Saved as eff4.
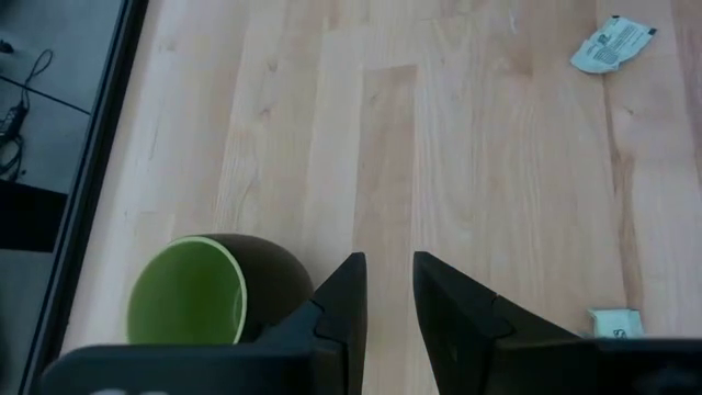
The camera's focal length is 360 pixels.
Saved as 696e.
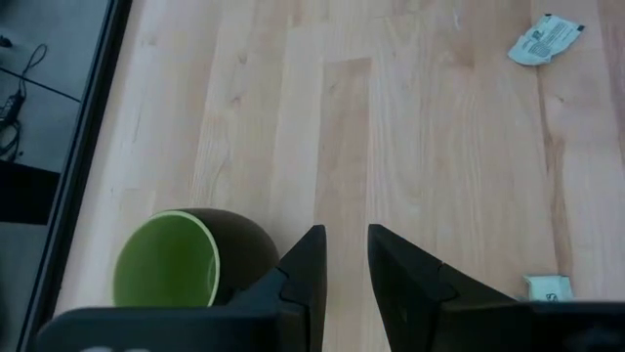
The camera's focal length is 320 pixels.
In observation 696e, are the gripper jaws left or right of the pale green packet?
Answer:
Left.
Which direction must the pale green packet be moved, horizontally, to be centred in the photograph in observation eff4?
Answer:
Left.
